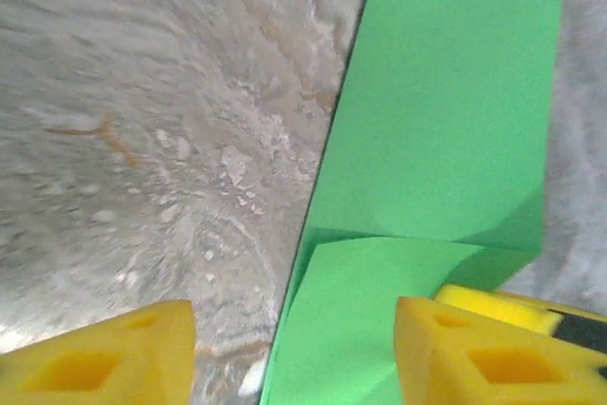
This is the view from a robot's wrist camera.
| claw tip to the green sheet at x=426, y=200 distance (meters) | 0.097 |
